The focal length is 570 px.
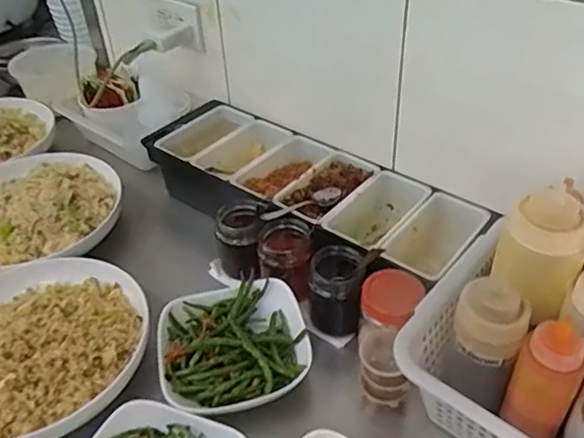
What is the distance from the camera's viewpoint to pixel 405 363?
49.3 centimetres

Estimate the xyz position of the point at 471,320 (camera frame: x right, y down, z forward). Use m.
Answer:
(0.148, 0.084, 0.464)

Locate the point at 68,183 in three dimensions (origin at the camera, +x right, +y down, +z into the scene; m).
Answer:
(-0.308, -0.049, 0.792)

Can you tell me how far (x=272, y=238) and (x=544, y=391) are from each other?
0.33m

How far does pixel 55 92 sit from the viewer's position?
98.8 centimetres

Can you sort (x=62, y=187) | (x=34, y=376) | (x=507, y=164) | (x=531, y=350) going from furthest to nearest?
(x=62, y=187)
(x=507, y=164)
(x=34, y=376)
(x=531, y=350)

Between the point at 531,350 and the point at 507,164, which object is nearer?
the point at 531,350

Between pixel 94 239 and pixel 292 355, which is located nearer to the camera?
pixel 292 355

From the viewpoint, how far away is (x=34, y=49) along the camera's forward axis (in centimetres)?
104.0

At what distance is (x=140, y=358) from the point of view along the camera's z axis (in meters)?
0.60

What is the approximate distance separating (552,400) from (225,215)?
0.40 metres

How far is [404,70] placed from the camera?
642 mm

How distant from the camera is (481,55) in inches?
24.93

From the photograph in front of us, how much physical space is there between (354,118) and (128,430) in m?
0.64

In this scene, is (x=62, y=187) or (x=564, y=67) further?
(x=62, y=187)

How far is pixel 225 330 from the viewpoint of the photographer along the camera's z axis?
0.59 metres

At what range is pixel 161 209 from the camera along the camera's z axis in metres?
0.84

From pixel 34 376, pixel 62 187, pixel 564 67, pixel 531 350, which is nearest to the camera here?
pixel 531 350

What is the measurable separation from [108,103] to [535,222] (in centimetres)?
65.4

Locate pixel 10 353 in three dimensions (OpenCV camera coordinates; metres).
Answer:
(-0.269, 0.128, 0.560)

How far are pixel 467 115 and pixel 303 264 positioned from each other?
26.9 centimetres

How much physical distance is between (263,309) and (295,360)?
80 millimetres

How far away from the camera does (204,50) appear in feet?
2.76
